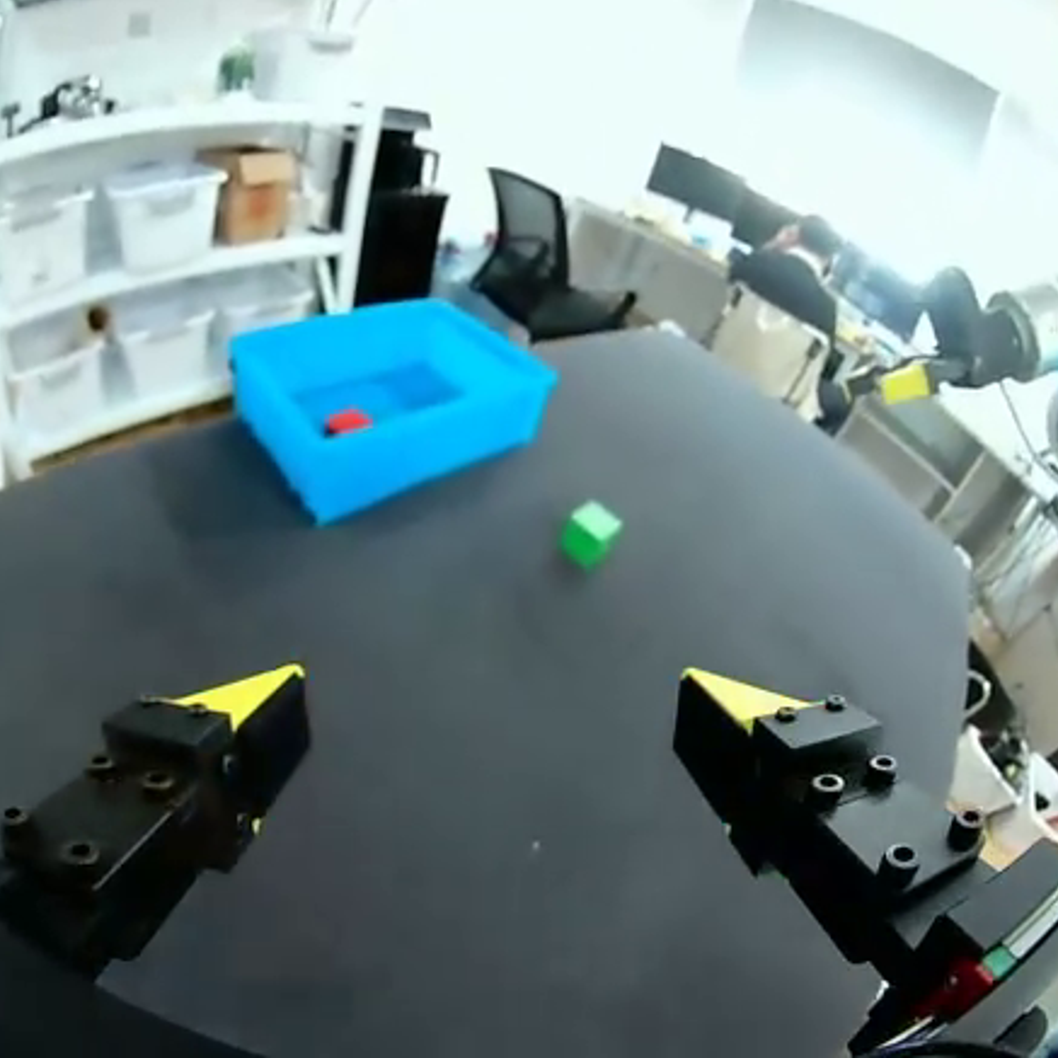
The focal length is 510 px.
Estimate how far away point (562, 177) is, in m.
2.390
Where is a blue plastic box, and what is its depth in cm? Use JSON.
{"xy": [434, 422], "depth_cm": 35.4}
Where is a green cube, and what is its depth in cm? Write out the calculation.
Location: (591, 531)
Edges: (572, 560), (605, 509)
Size in the image = √((605 − 572)² + (560 − 509)²) = 61 px
Actual size ≈ 4.5 cm
Depth = focal length × actual size / size in the image = 510 × 4.5 / 61 = 37.6 cm
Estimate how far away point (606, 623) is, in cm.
33.2
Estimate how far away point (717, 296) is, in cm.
245.2
